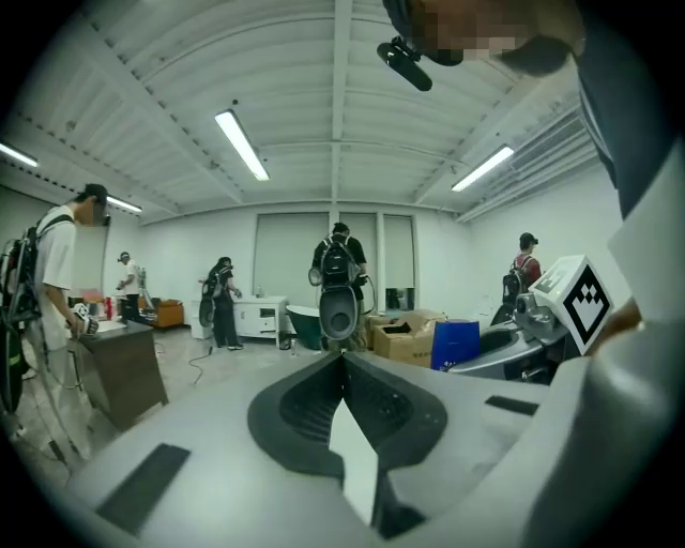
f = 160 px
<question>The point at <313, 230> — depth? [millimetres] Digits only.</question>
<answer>3403</answer>
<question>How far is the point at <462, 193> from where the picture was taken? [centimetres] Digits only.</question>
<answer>279.4</answer>
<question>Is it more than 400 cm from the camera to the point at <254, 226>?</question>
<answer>no</answer>
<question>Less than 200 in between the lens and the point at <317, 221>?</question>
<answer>yes</answer>
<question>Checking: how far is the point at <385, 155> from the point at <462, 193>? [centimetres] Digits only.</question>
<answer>205.0</answer>
